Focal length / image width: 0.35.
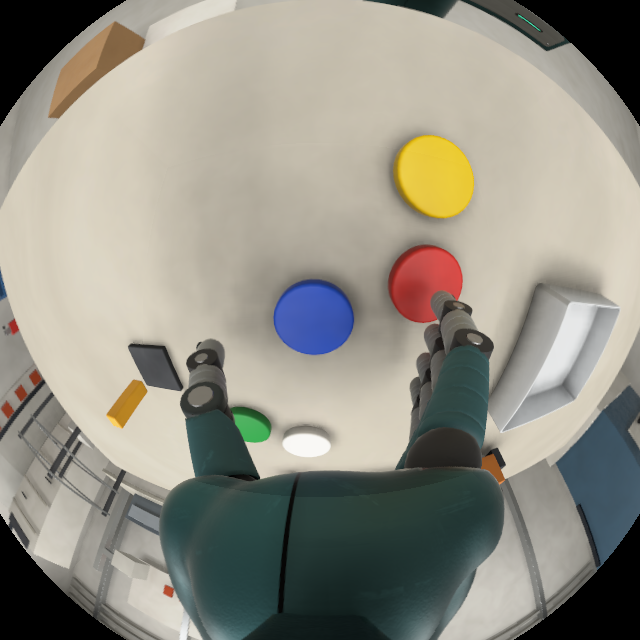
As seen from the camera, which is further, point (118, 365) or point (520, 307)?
point (118, 365)

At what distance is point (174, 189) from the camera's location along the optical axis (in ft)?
0.416

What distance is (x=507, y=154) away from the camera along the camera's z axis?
103mm

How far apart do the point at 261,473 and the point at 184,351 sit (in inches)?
10.62

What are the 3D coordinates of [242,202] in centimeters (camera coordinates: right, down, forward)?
(-5.4, -8.1, 13.5)

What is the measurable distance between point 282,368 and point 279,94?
0.224m

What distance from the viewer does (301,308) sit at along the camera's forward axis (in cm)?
15.8

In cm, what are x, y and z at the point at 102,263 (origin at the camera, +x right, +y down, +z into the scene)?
(-22.5, -5.8, 15.0)

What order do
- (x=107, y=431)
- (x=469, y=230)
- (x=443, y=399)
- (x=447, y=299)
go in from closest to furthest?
(x=443, y=399)
(x=447, y=299)
(x=469, y=230)
(x=107, y=431)

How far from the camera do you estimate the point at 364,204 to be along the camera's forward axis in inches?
5.35

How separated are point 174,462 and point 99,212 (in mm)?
477

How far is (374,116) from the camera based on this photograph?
0.343ft

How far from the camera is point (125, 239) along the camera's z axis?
142 mm

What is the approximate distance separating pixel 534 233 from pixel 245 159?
0.831 ft

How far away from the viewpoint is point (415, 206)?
0.124 metres

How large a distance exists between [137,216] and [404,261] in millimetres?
218

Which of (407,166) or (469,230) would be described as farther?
(469,230)

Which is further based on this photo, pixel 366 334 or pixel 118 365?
pixel 118 365

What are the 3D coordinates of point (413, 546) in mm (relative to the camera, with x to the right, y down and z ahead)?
(12, 30, 17)

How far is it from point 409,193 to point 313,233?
2.75 inches

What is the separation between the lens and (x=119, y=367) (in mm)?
217

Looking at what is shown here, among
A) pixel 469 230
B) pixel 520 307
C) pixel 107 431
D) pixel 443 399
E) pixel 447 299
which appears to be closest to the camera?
pixel 443 399

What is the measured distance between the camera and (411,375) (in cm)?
20.5
